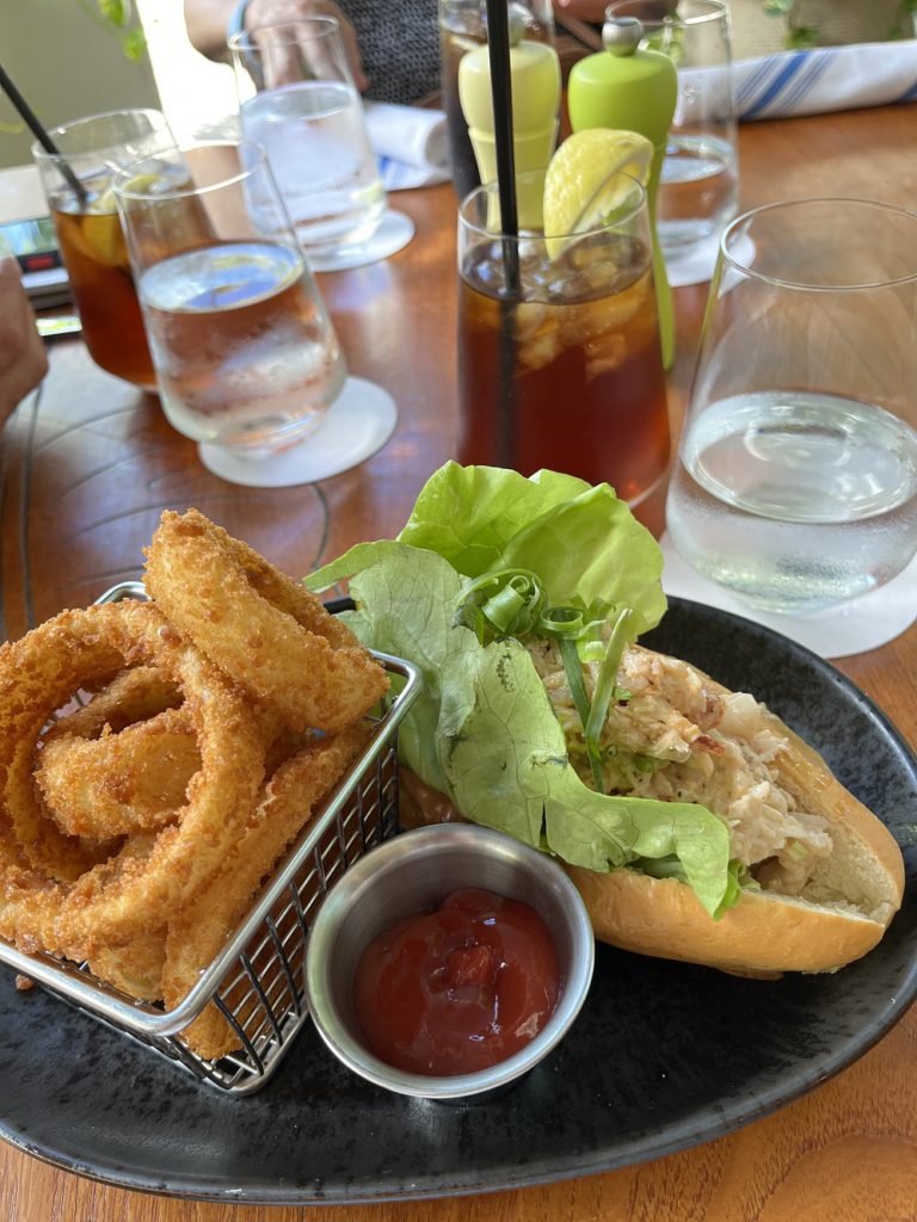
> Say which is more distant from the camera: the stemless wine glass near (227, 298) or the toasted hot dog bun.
the stemless wine glass
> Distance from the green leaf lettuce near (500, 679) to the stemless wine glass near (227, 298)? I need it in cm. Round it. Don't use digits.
twenty-one centimetres
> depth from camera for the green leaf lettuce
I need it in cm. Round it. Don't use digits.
thirty-eight centimetres
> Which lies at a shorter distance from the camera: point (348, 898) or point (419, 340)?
point (348, 898)
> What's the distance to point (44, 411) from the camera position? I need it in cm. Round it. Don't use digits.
sixty-one centimetres
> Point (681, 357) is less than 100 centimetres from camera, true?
yes
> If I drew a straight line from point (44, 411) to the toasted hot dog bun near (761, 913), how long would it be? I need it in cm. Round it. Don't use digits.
forty centimetres
